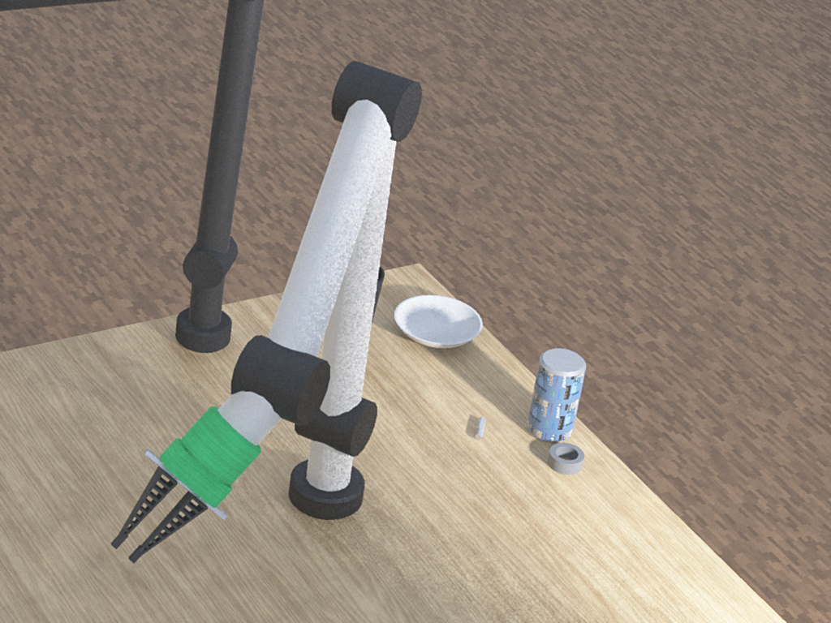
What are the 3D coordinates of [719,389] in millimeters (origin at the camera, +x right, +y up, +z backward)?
(667, -172, -5030)

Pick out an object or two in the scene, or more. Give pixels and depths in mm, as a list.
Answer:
- bowl (438, 320): 3456 mm

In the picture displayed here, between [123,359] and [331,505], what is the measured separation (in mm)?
445

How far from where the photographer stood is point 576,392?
319.6cm

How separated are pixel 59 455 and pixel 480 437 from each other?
587 millimetres

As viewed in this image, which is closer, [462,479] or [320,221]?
[320,221]

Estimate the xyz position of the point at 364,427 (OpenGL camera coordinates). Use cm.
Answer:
(-6.6, -15.1, -297.9)

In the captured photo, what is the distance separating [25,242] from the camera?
16.948 feet

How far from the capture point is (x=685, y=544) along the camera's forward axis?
308.0 cm

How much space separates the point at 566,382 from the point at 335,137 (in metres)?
2.672

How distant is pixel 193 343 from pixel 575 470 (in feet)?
1.909

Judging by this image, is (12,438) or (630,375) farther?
(630,375)

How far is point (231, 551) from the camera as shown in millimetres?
2945

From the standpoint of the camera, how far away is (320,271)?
100.28 inches

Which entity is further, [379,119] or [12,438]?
[12,438]

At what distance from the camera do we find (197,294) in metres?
3.275

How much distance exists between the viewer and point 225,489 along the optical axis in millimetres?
2484

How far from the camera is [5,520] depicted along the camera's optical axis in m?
2.938
